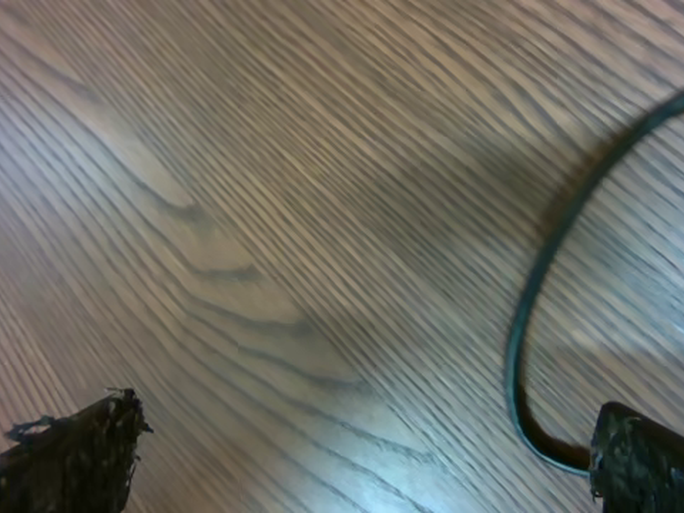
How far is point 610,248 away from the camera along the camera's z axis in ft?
0.43

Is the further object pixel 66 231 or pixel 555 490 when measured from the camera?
pixel 66 231

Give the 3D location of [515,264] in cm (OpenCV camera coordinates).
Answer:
(5.5, 0.2, 14.3)

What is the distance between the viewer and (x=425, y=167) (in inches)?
6.13

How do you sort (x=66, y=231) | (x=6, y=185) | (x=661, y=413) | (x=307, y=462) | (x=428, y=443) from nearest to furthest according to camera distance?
(x=661, y=413), (x=428, y=443), (x=307, y=462), (x=66, y=231), (x=6, y=185)

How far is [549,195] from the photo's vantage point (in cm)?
13.8

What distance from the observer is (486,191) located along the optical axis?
0.481 ft

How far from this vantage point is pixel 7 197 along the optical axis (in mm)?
255

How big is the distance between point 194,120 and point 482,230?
0.13m

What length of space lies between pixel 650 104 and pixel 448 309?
0.09 metres

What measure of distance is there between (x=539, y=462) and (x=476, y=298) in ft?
0.18

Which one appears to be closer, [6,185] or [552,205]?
[552,205]

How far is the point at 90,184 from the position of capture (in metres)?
0.23

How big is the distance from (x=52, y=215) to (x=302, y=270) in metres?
0.15

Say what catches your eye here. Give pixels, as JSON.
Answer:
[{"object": "loose cable", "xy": [516, 337]}]

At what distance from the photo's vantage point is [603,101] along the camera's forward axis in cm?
13.2

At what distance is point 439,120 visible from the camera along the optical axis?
15.3 cm

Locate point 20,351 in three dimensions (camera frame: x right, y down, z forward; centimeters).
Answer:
(-16.7, 4.9, 25.0)
